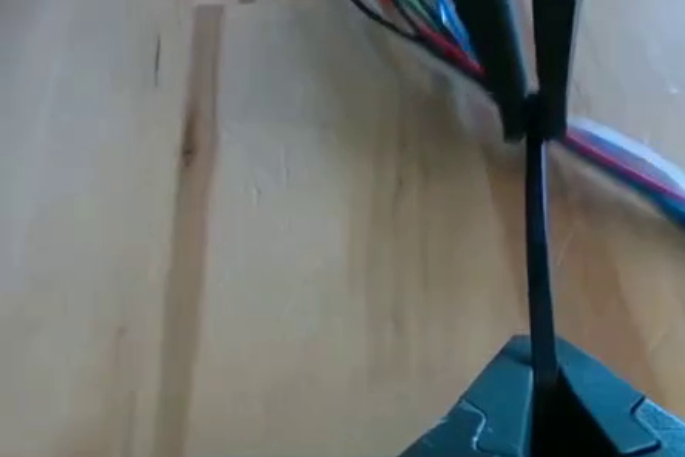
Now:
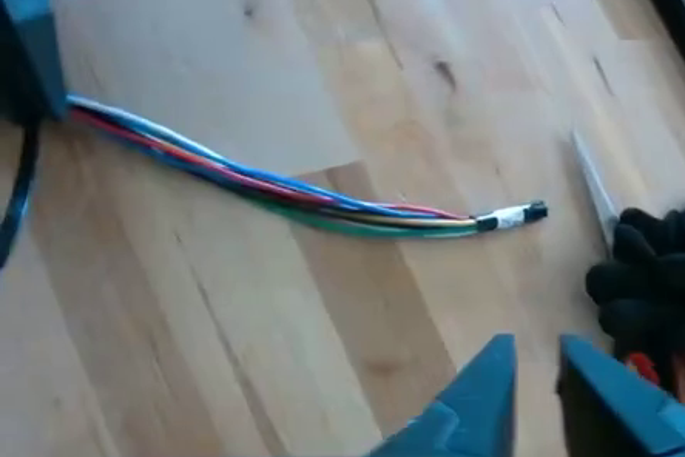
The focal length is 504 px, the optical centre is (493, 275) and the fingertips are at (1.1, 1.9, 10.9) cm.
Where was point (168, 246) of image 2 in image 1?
[671, 313]
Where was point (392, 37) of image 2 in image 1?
out of view
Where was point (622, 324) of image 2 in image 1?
out of view
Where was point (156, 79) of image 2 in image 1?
[647, 101]
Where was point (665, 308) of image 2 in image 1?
out of view
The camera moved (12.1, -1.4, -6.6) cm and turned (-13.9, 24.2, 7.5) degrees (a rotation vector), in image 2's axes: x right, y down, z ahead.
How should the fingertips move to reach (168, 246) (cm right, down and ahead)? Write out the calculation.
Same point in image 1: (671, 313)
Lens distortion: small
Without the rotation = (671, 313) rotated by (13.9, -24.2, -7.5) degrees = (447, 181)
Shift in x = 447 - 168 = 279 px
Pixels from centre = 447 - 493 = -46 px
Depth = (focal length * move right - pixels from centre * move ahead) / shift = (504 * 12.1 - (-46) * (-6.6)) / 279 = (6098.4 - 303.6) / 279 = 5794.8 / 279 = 20.8 cm
Right of the camera ≈ -13.6 cm
Down from the camera ≈ -1.2 cm
From the fingertips = (right, down, depth) - fingertips = (-13.6, -1.2, 20.8) - (1.1, 1.9, 10.9) = (-14.7, -3.1, 9.9) cm
Is that point where the fingertips would close? no
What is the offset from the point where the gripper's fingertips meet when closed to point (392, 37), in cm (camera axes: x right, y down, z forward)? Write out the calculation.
Same point in image 1: out of view, so can't triangulate
Depth ≈ 28.0 cm
Right of the camera = (x - centre x) * depth / focal length = (392 - 493) * 28.0 / 504 = -5.6 cm
Down from the camera = (y - centre y) * depth / focal length = (37 - 275) * 28.0 / 504 = -13.2 cm
From the fingertips = (right, down, depth) - fingertips = (-5.6, -13.2, 28.0) - (1.1, 1.9, 10.9) = (-6.7, -15.1, 17.1) cm
Is that point where the fingertips would close? no
